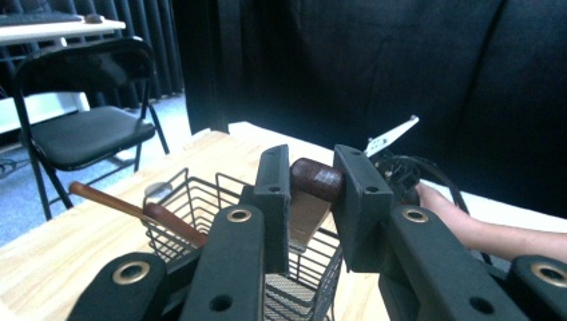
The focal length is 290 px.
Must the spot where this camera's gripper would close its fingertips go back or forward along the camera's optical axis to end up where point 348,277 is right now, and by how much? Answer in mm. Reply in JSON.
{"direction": "forward", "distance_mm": 278}

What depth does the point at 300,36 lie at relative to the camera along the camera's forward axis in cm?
136.2

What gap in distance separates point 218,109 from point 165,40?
4.461 feet

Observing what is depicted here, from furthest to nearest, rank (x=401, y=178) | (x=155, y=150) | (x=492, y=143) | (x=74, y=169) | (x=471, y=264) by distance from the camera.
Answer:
(x=155, y=150)
(x=492, y=143)
(x=74, y=169)
(x=401, y=178)
(x=471, y=264)

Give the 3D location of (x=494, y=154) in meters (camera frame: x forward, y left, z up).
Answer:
(1.123, -0.821, 0.025)

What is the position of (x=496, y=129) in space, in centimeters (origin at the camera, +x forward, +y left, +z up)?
(108.1, -80.0, 11.9)

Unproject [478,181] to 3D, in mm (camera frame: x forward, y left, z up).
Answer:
(1203, -812, -85)

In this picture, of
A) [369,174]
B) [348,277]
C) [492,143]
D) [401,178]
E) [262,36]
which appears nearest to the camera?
[369,174]

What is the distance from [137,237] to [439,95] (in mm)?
1164

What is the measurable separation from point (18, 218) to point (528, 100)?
213.6cm

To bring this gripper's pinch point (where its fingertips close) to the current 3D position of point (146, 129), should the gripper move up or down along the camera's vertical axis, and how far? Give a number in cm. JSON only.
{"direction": "up", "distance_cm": 13.3}

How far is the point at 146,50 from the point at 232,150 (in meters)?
0.614

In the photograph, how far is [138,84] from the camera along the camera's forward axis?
2299 millimetres

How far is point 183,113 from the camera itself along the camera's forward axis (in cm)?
238.1

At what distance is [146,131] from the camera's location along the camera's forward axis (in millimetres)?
1139

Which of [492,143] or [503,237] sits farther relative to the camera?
[492,143]

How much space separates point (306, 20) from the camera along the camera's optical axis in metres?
1.315

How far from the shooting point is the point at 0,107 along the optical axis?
159.7 cm

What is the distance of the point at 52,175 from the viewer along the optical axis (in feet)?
3.071

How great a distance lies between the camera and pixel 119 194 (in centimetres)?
52.5

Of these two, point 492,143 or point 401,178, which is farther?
point 492,143

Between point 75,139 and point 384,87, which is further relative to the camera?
point 384,87

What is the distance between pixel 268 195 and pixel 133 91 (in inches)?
101.23

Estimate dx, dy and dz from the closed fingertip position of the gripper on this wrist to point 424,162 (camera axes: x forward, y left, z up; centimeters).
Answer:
(32.5, -20.4, 0.5)

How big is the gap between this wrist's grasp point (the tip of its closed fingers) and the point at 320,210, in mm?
18

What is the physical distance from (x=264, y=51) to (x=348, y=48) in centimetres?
46.0

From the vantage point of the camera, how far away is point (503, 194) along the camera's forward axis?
1176 mm
